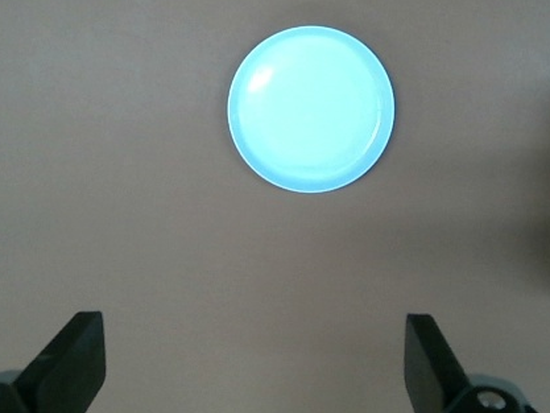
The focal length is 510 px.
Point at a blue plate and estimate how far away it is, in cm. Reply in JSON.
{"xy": [310, 110], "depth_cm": 58.4}
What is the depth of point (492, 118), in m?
0.579
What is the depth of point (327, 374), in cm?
61.4
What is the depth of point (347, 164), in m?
0.585
